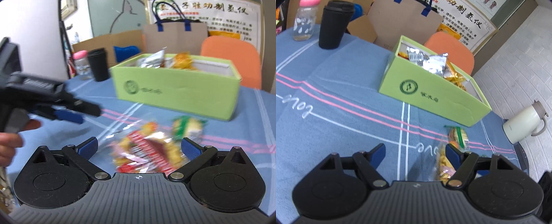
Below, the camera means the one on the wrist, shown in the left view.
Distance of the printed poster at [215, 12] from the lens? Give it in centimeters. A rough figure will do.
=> 61 centimeters.
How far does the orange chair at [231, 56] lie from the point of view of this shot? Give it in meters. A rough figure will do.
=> 0.49 meters.
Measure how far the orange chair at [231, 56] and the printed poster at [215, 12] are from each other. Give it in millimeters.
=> 460 millimeters.
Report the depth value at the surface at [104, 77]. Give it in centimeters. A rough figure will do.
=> 49 centimeters.
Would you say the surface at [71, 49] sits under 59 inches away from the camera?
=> Yes.
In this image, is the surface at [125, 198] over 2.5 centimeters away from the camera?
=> Yes.
